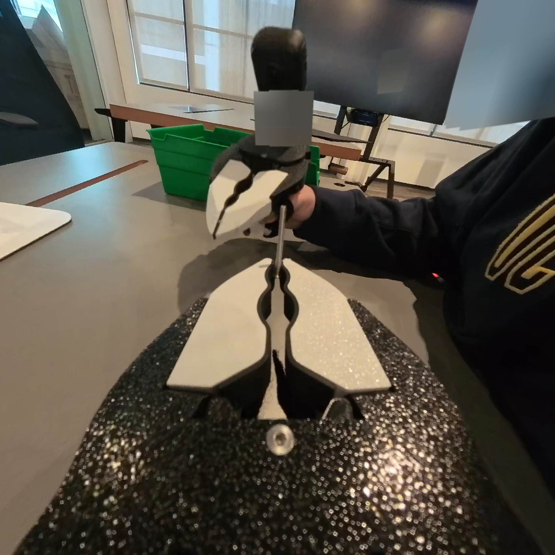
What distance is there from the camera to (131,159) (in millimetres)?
585

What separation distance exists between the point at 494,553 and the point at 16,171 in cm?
68.1

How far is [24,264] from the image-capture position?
23.8cm

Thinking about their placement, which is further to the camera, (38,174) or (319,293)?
(38,174)

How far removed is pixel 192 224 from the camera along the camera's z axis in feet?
1.19

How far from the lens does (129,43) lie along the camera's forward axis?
3.11 metres

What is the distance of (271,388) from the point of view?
17.5 centimetres

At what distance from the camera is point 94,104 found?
3203 mm

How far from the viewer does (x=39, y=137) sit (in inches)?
35.52

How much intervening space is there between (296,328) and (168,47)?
466.2 cm

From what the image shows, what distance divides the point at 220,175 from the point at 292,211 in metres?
0.08

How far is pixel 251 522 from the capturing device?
0.04 m

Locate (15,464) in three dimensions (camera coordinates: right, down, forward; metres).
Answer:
(-0.136, 0.097, 0.121)

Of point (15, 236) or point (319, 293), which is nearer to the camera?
point (319, 293)

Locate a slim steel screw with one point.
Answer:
(279, 237)

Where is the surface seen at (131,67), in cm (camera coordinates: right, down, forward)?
(-204.3, -292.7, 325.0)

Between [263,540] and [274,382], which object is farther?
[274,382]

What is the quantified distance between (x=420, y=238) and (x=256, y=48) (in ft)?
0.92
